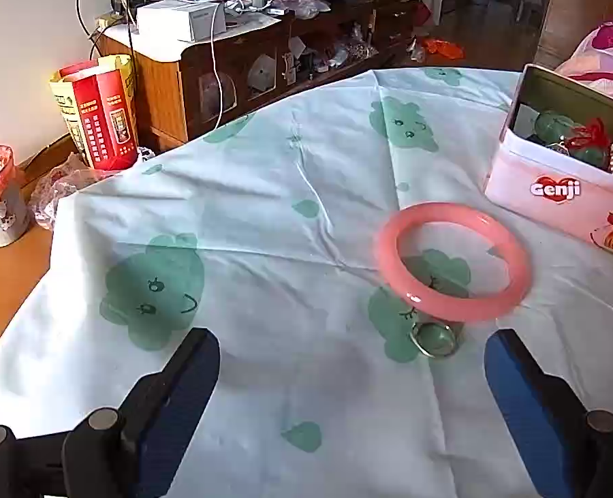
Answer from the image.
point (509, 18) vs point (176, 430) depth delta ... 294cm
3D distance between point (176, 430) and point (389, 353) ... 10cm
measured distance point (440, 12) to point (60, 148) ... 275cm
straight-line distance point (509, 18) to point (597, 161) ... 377cm
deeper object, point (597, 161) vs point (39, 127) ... point (39, 127)
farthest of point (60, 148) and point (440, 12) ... point (440, 12)
